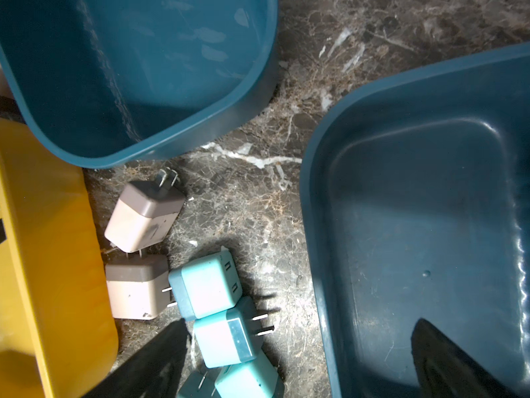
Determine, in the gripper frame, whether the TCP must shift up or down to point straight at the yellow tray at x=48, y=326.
down
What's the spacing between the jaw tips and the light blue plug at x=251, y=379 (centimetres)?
11.9 centimetres
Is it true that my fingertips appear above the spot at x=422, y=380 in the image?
yes
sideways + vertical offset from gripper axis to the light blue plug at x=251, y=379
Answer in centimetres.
left by 3.6 centimetres, down by 10.7 centimetres
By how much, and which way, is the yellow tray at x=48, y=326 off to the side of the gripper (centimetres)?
left by 17.3 centimetres
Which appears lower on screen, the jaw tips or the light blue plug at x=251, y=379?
the light blue plug at x=251, y=379
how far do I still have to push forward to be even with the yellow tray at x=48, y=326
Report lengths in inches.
1.5 inches
